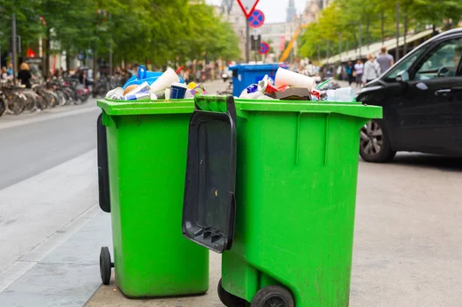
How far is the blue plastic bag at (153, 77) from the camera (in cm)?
560.2
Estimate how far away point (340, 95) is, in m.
4.523
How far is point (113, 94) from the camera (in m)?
5.389
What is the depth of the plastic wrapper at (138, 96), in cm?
505.1
